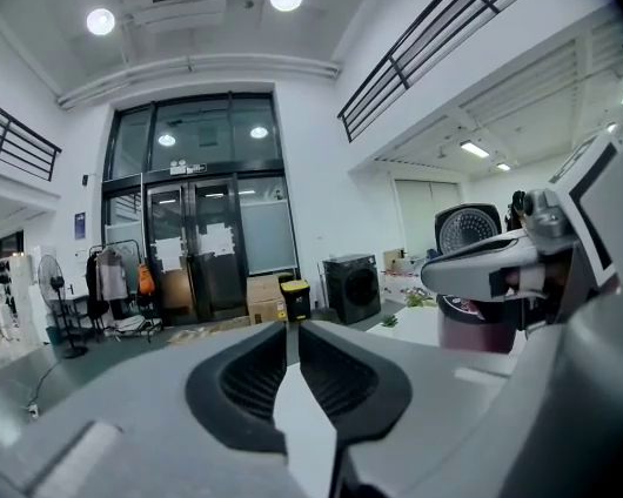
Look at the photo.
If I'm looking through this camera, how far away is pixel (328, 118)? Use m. 3.06
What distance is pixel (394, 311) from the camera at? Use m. 2.42
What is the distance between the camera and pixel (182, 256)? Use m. 2.43
